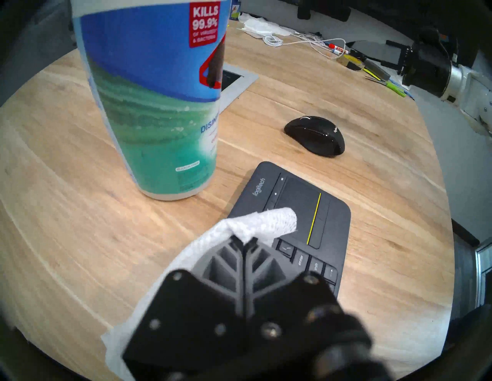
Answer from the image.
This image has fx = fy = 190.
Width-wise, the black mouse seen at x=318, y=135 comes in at 6cm.
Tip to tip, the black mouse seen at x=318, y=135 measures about 9cm.
